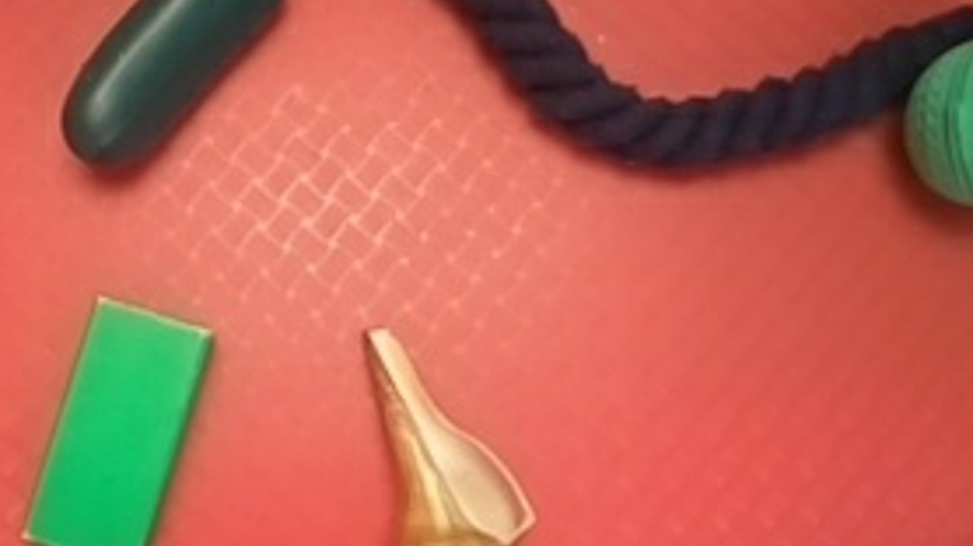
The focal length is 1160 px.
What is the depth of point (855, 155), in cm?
28.2
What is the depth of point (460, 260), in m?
0.277
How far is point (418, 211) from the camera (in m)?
0.278
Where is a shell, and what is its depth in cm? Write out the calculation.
Position in the image: (446, 509)
Edges: (399, 506), (520, 489)
Size in pixels = √((520 − 399)² + (506 − 489)²) = 122 px
True size ≈ 2.8 cm
Depth = focal length × true size ÷ size in pixels = 1160 × 2.8 ÷ 122 = 26.6 cm
